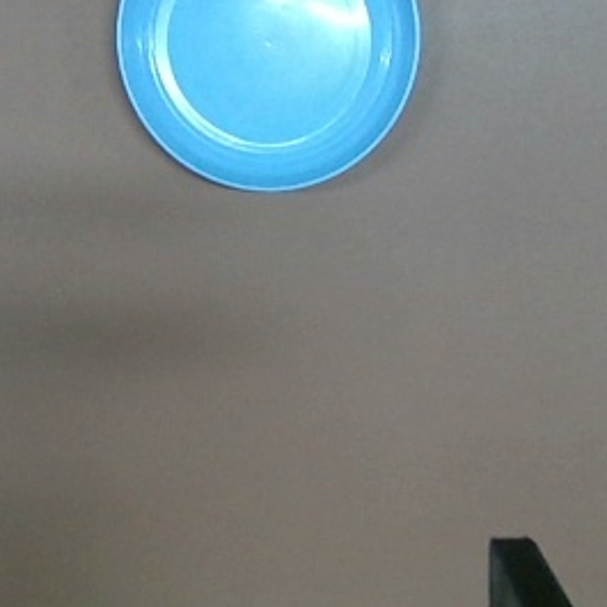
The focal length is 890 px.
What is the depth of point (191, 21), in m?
0.59
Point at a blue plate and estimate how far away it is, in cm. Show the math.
Pixel: (266, 26)
Edges: (117, 36), (418, 36)
Size in the image = 418 - 117 = 301 px
Actual size ~ 19.6 cm
Depth = focal length * actual size / size in the image = 890 * 19.6 / 301 = 58.0 cm
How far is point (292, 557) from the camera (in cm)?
67.0
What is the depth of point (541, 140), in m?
0.61
